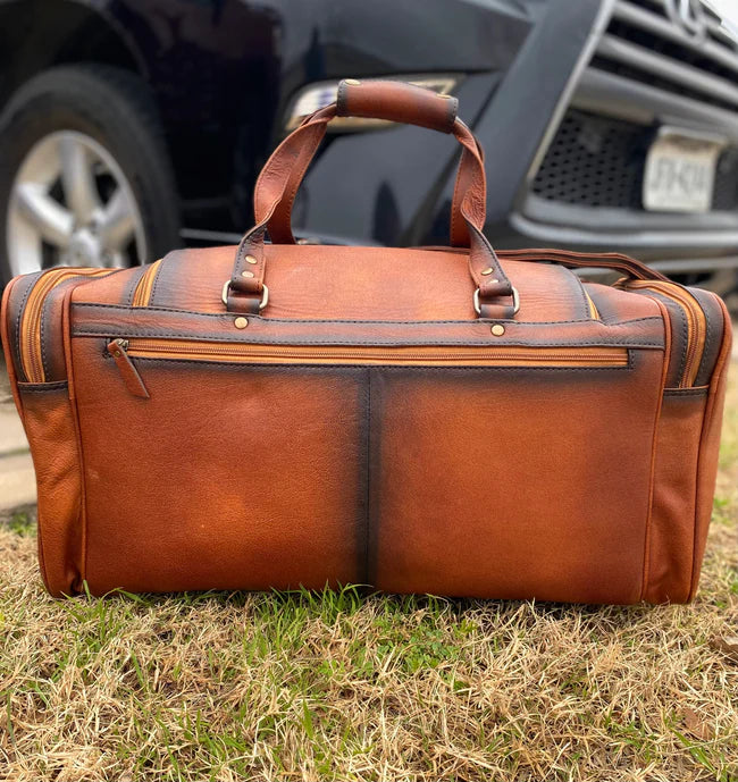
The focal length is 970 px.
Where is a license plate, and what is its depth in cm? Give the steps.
Pixel: (680, 171)
Endpoints: (664, 211), (695, 135)
Span in pixels = sqrt((695 - 664)^2 + (211 - 135)^2) = 82 px
Real span: about 16.0 cm
Distance = focal length * real span / span in pixels = 970 * 16.0 / 82 = 189.3 cm
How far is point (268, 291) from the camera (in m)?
1.239
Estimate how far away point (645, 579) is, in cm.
127.6
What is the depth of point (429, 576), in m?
1.262
